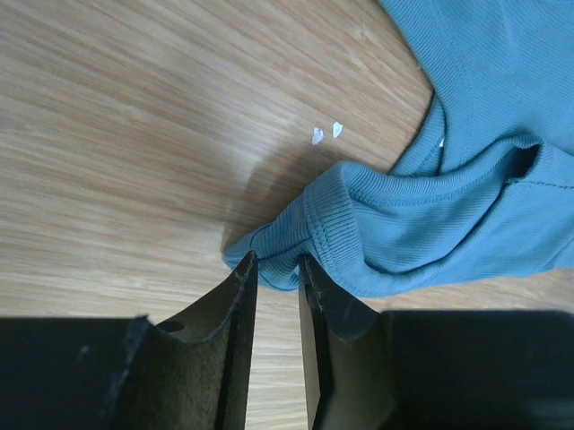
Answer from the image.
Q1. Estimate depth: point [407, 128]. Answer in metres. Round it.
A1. 0.18 m

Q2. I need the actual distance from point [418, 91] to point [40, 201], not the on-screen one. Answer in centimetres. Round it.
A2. 17 cm

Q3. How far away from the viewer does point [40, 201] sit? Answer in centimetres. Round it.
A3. 12 cm

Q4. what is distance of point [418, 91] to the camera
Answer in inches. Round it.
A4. 7 in

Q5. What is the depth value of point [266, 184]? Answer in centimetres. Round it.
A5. 16 cm

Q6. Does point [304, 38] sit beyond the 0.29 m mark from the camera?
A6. No

